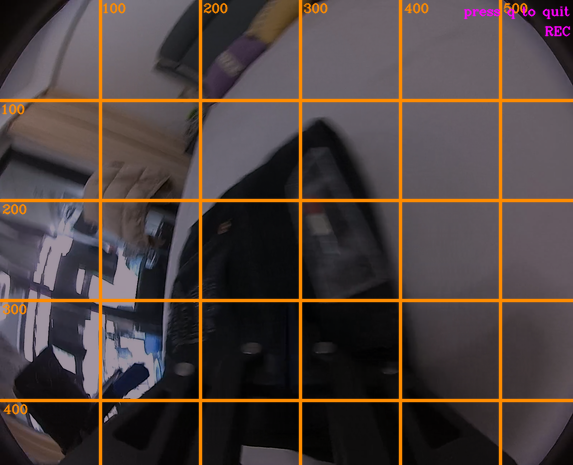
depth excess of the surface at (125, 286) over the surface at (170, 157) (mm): 662
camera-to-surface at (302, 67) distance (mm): 288
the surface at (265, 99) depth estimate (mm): 356
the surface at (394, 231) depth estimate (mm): 116
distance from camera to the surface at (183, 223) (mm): 518
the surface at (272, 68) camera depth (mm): 426
